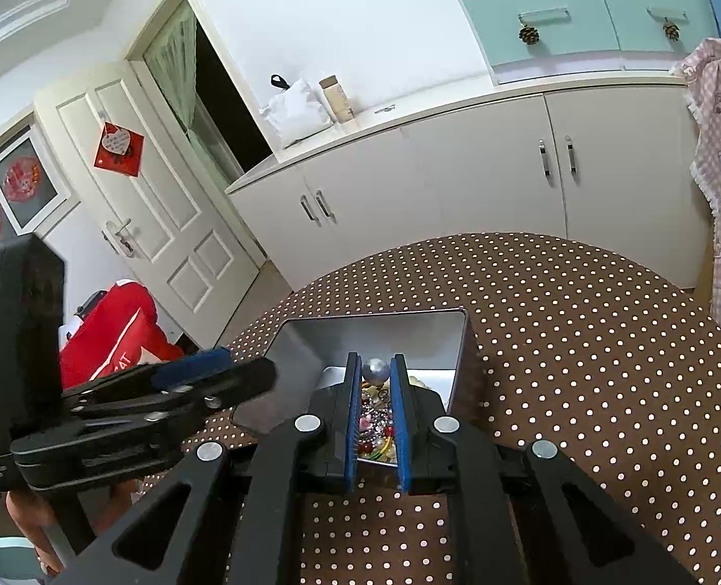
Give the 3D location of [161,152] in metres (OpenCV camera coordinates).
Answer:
(-1.307, -0.901, 1.642)

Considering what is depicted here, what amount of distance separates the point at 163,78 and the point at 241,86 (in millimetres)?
927

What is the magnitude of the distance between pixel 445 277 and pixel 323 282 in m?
0.16

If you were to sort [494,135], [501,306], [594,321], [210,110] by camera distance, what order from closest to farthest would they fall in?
1. [594,321]
2. [501,306]
3. [494,135]
4. [210,110]

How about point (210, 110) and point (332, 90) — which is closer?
point (332, 90)

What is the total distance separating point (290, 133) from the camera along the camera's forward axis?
1.23 meters

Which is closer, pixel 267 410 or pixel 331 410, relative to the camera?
pixel 331 410

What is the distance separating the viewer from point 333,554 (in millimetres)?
151

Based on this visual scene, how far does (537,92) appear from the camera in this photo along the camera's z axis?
0.53 metres

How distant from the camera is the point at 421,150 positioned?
2.491ft

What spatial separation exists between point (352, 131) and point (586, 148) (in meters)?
0.64

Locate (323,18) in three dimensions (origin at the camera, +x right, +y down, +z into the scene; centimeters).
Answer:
(-15.9, -107.6, 90.8)

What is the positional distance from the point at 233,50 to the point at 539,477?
1742mm

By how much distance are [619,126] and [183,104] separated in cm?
230.2

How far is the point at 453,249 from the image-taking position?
1.070 ft

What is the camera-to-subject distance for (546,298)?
0.22 meters

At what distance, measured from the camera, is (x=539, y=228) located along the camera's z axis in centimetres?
76.4

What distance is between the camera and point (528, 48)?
52.0cm

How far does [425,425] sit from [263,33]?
157.8 cm

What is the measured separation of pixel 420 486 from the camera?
6.4cm

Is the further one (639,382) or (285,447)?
(639,382)

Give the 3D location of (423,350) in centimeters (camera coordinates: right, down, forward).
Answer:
(4.2, 3.9, 21.0)

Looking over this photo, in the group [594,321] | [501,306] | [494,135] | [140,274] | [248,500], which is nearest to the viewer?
[248,500]
